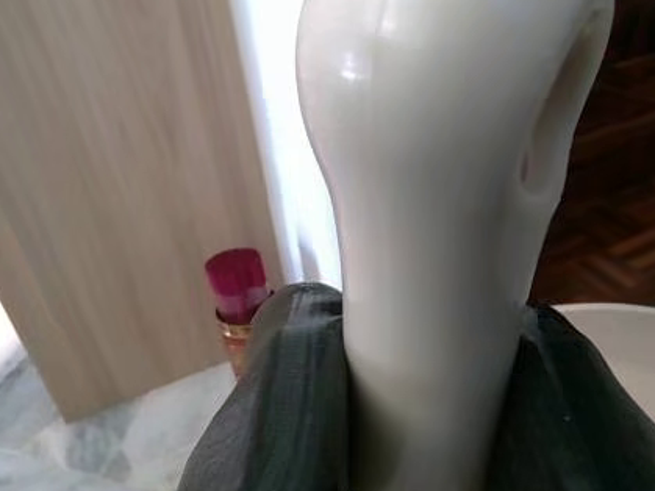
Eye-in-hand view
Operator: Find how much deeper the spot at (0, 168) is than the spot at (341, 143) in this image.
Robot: 87.5 cm
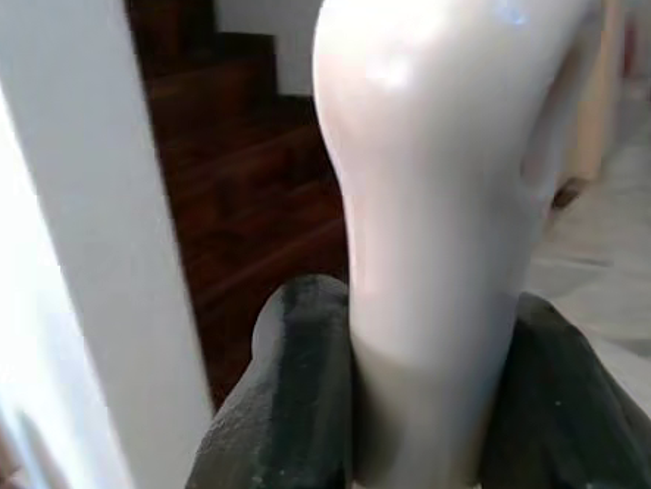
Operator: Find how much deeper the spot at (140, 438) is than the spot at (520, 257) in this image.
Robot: 72.8 cm
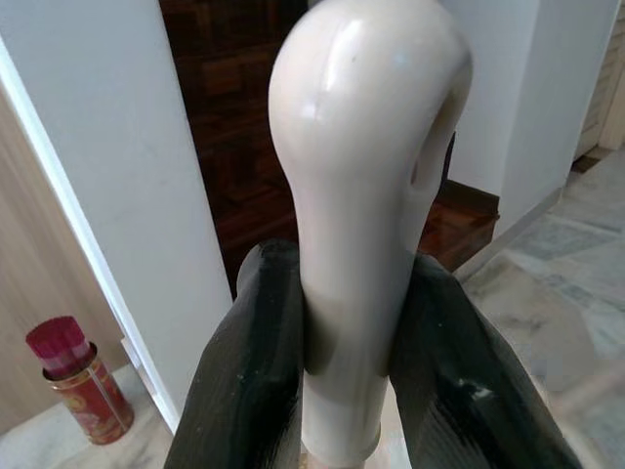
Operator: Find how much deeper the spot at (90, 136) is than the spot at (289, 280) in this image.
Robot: 34.2 cm
